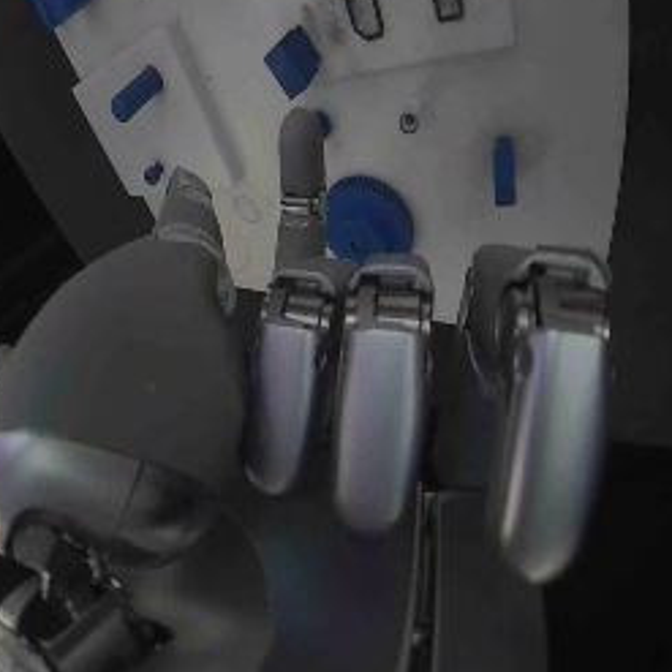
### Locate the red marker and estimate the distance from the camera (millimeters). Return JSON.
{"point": null, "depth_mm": null}

